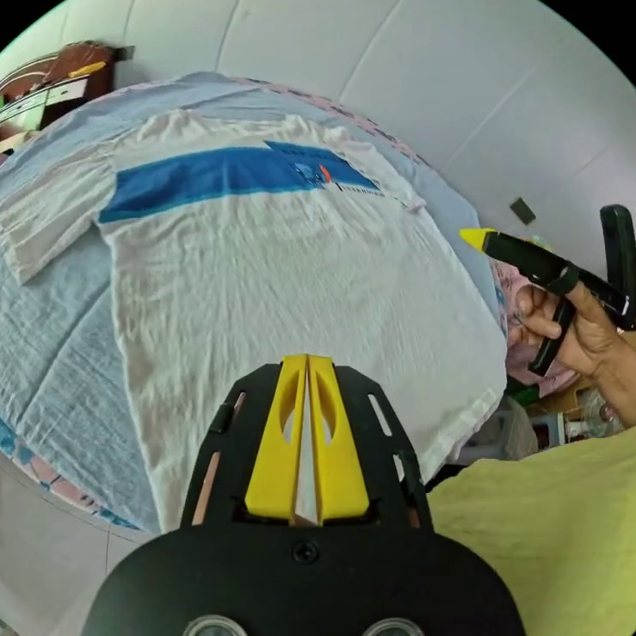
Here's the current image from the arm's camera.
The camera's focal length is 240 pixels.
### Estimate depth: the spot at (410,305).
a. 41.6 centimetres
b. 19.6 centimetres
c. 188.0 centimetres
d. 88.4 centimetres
a

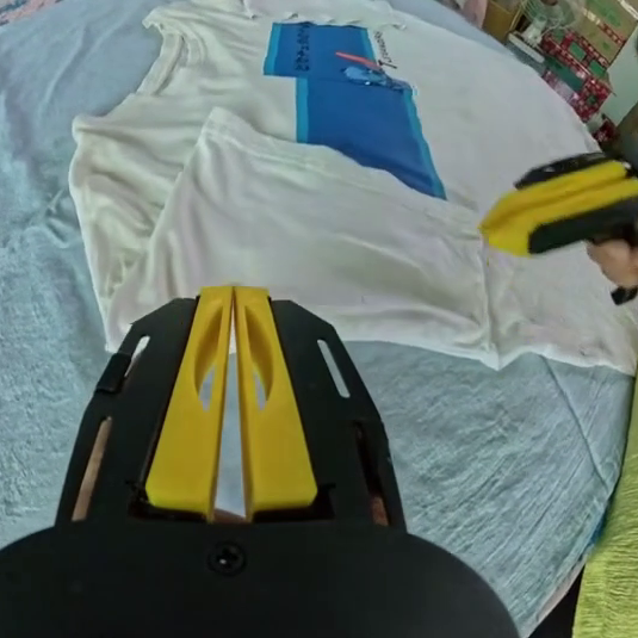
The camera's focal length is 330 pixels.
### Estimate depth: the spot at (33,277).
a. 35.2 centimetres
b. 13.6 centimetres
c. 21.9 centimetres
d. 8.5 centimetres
c

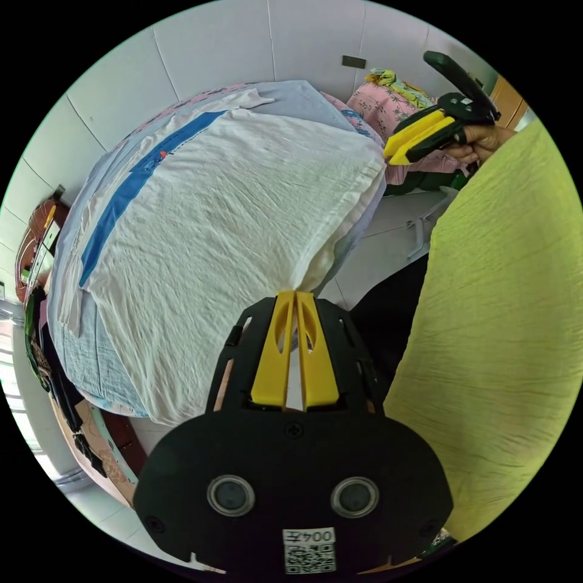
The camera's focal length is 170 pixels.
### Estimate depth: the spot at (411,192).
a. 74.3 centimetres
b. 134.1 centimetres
b

